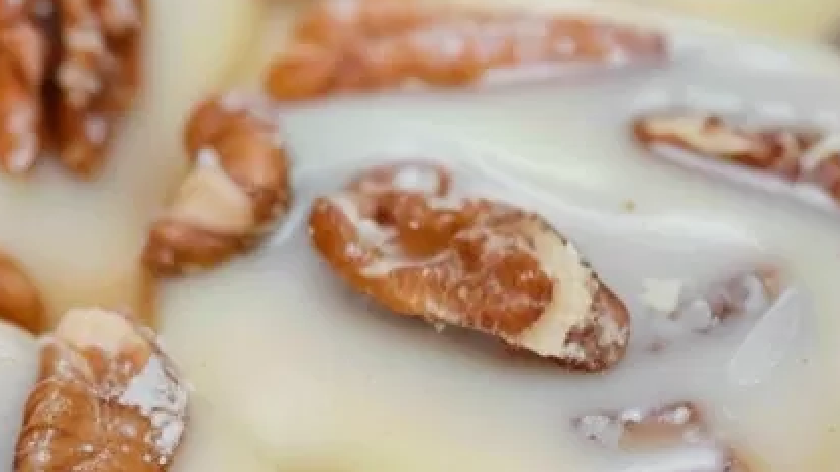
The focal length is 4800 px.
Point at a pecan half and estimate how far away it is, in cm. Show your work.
Position in the image: (443, 45)
Edges: (273, 59), (665, 41)
Apparent span = √((665 - 273)² + (59 - 41)²) = 392 px
Real span ≈ 2.7 cm
Depth = focal length × real span / apparent span = 4800 × 2.7 / 392 = 33.1 cm
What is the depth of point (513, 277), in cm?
31.1
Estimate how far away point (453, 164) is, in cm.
32.1
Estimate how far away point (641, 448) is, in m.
0.307
